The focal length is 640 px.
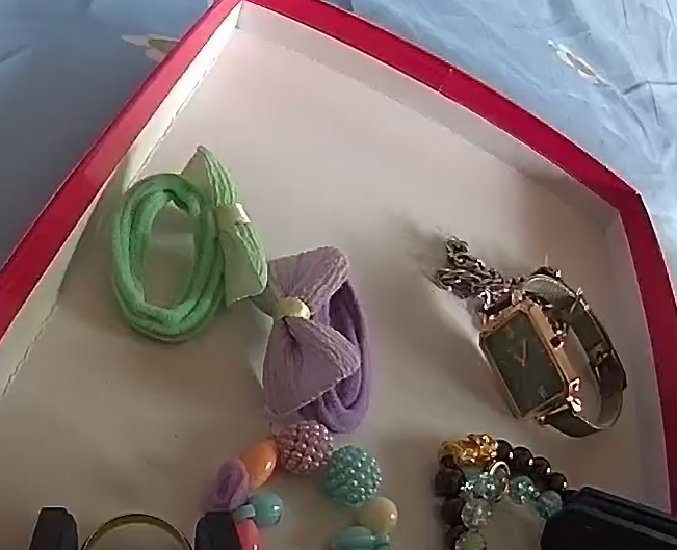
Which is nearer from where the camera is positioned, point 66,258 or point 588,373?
point 66,258

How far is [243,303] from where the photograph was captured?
0.167 m

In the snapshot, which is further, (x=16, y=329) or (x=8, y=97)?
(x=8, y=97)

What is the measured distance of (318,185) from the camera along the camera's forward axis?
21.9 centimetres

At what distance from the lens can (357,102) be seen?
0.266 meters

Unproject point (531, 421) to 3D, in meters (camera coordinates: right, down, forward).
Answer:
(0.063, 0.043, 0.193)

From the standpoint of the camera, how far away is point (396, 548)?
0.144m

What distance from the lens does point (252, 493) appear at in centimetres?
13.4

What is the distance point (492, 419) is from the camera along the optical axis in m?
0.186

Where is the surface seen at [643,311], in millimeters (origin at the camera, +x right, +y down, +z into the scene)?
(133, 10, 254)

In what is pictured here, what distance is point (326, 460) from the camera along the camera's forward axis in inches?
5.65

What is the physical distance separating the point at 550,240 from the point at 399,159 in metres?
0.075

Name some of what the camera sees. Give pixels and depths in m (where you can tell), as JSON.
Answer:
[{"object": "green hair tie", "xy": [164, 268]}, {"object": "purple hair tie", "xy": [320, 351]}, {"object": "gold-cased watch", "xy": [544, 362], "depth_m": 0.187}]

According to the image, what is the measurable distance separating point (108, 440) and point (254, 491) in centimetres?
3.4

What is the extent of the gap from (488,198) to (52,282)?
18.5 centimetres

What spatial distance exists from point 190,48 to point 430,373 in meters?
0.127

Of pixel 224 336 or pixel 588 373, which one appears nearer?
pixel 224 336

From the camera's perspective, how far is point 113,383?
0.450ft
